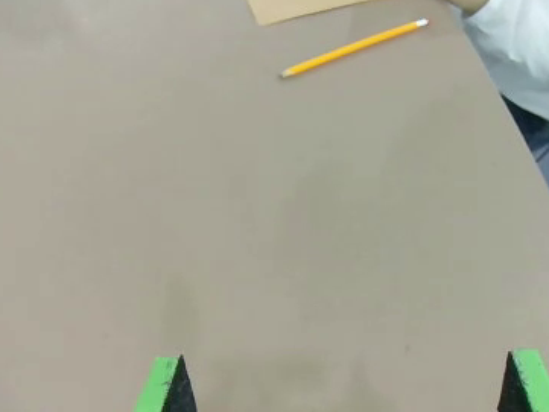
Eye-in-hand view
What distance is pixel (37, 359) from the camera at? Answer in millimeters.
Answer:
Approximately 423 mm.
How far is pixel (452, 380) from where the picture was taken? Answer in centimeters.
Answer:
Approximately 43.9 cm.
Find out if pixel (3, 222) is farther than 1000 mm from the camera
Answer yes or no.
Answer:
No.
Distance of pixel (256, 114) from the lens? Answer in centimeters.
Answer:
Approximately 51.2 cm.
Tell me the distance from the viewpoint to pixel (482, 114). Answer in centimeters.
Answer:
Approximately 53.2 cm.
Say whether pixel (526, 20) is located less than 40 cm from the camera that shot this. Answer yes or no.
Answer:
No.
